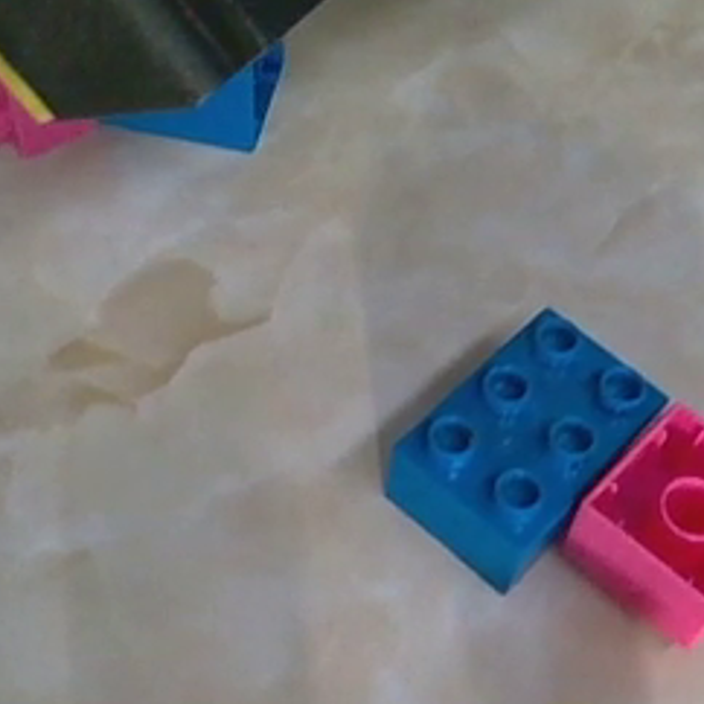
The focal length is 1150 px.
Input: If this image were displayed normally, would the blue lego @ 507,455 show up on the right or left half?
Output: right
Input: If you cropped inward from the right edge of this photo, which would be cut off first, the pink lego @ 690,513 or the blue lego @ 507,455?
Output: the pink lego
